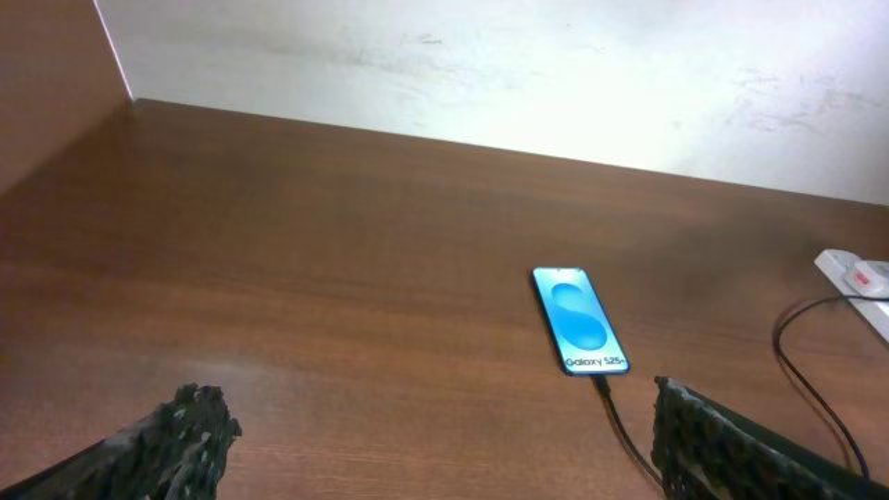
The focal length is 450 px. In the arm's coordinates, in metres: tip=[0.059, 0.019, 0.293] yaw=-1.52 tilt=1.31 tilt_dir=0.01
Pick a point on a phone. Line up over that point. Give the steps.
Phone: pixel (585, 339)
Spot straight below the gripper: below the image
Error right in the image ≈ 0.204 m
Error up in the image ≈ 0.268 m
Image right, in the arm's axes = (cos(yaw), sin(yaw)) = (cos(-1.52), sin(-1.52)) = (0.051, -0.999)
Image up, in the arm's axes = (-sin(yaw), cos(yaw)) = (0.999, 0.051)
Move = error right · image right + error up · image up = 0.204 · (0.051, -0.999) + 0.268 · (0.999, 0.051) = (0.278, -0.190) m
Target = tip + move = (0.059, 0.019) + (0.278, -0.190) = (0.337, -0.171) m
Length of the move = √(0.278² + (-0.190)²) = 0.337 m
Already lined up (within 0.02 m)? 0.337 ≥ 0.02, so no
